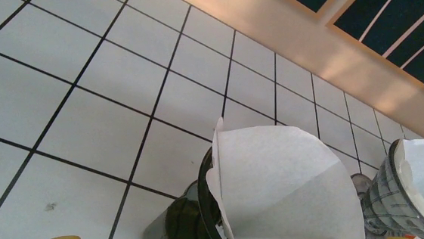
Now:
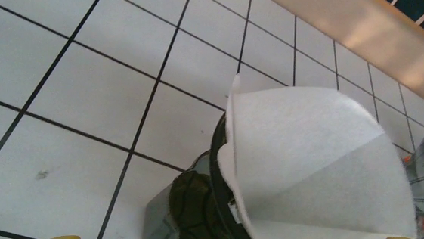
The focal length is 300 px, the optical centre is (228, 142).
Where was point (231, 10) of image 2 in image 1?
[216, 51]
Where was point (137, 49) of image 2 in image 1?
[132, 90]
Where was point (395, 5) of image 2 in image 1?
[362, 42]
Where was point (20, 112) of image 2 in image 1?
[31, 151]
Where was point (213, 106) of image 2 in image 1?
[202, 138]
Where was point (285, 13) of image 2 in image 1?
[265, 51]
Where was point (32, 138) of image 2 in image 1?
[42, 173]
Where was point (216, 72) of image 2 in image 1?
[204, 107]
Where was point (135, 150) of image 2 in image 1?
[133, 181]
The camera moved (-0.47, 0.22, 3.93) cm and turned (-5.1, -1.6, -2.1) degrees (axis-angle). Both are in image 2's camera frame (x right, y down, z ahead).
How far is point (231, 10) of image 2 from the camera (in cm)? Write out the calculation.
Match in image 1: (216, 51)
Lens distortion: small
With the camera's turn undone = (216, 51) rotated by (5.1, 1.6, 2.1) degrees = (228, 21)
Shift in y = 21 − 10 = 11 px
Pixels from centre = 21 − 142 = -121 px
Depth = (focal length × move down − pixels from centre × move ahead) ÷ shift = (300 × 0.22 − (-121) × 3.93) ÷ 11 = (66 − (-475.53)) ÷ 11 = 541.53 ÷ 11 = 49.2 cm
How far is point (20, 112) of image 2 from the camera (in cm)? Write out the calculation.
Match in image 1: (31, 151)
Lens distortion: small
With the camera's turn undone = (31, 151) rotated by (5.1, 1.6, 2.1) degrees = (43, 117)
Shift in x = 43 − 20 = 23 px
Pixels from centre = 43 − 228 = -185 px
Depth = (focal length × move right − pixels from centre × move ahead) ÷ shift = (300 × (-0.47) − (-185) × 3.93) ÷ 23 = (-141 − (-727.05)) ÷ 23 = 586.05 ÷ 23 = 25.5 cm
